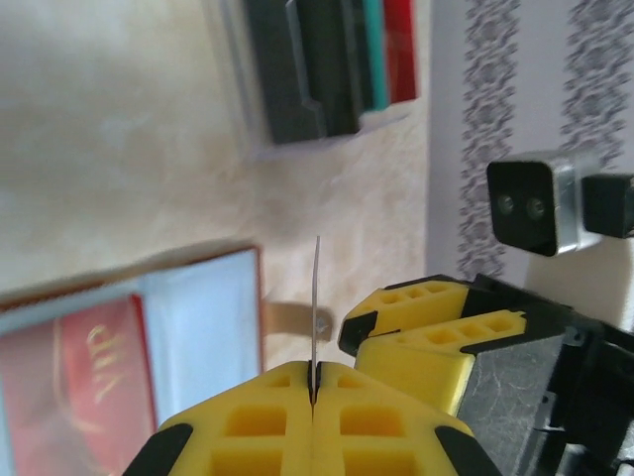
Between the surface at (x=583, y=122) and the surface at (x=35, y=254), which is further from where the shot was taken?
A) the surface at (x=35, y=254)
B) the surface at (x=583, y=122)
B
I want to know how far the surface at (x=445, y=114) is from the camera.
A) 1234 mm
B) 2454 mm
C) 621 mm
D) 4881 mm
C
From the camera, how far is the surface at (x=227, y=105)?
A) 121 mm
B) 69 mm
C) 214 mm
D) 377 mm
C
distance from camera to the surface at (x=414, y=71)?
A) 268 mm
B) 182 mm
A
